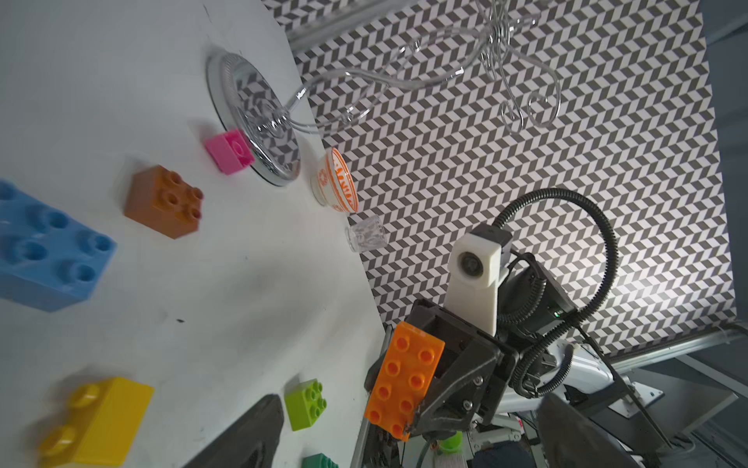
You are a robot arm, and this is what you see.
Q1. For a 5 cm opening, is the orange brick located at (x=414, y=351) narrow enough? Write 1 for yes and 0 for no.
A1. 1

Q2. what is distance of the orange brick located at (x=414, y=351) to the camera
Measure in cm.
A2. about 15.6 cm

